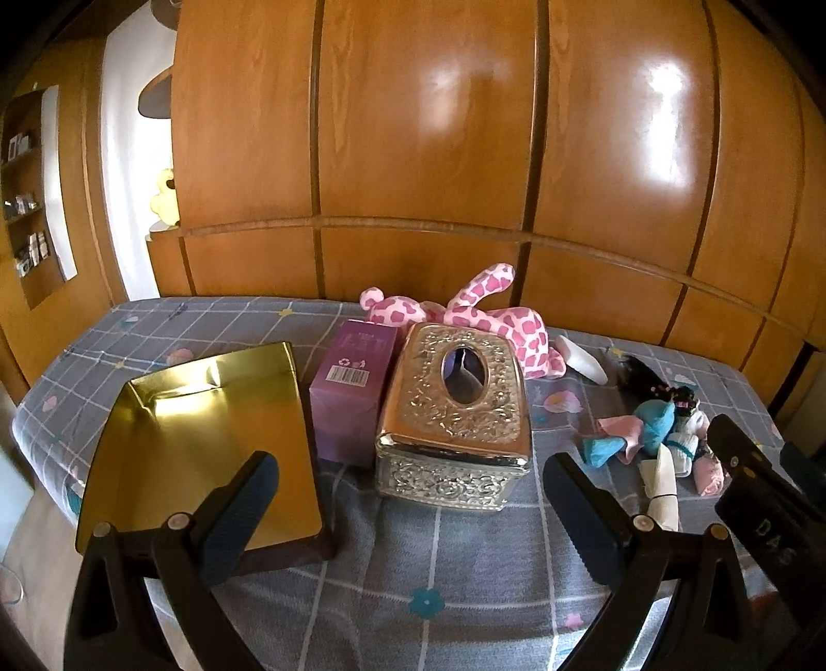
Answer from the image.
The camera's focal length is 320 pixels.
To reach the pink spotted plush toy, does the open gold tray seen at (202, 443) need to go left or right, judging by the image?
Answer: right
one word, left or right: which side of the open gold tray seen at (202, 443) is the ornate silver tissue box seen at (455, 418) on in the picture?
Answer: right
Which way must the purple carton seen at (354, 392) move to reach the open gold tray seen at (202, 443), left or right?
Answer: left
